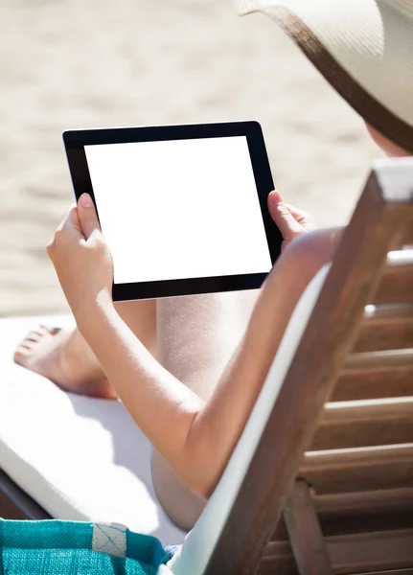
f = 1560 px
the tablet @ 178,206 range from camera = 1746 millimetres
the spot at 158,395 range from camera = 1580 millimetres
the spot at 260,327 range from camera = 1476 millimetres
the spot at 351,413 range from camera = 1357 millimetres
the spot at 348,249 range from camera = 1257 millimetres
